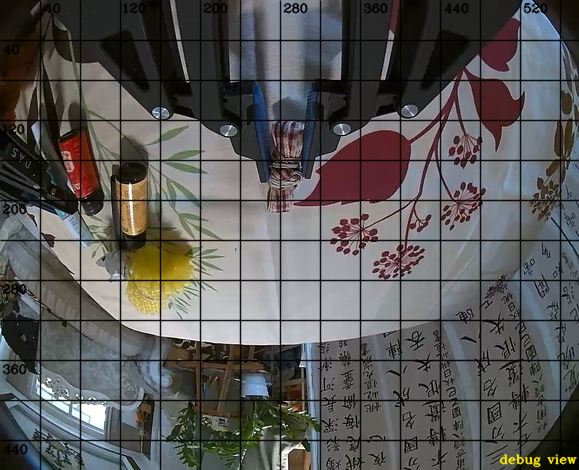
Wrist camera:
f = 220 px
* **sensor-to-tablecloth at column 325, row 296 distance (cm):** 23
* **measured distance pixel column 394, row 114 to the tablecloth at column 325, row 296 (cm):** 19
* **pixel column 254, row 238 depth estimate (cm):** 17
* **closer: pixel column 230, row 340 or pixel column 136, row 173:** pixel column 136, row 173
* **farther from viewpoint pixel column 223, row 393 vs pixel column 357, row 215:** pixel column 223, row 393
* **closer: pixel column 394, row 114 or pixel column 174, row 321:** pixel column 394, row 114
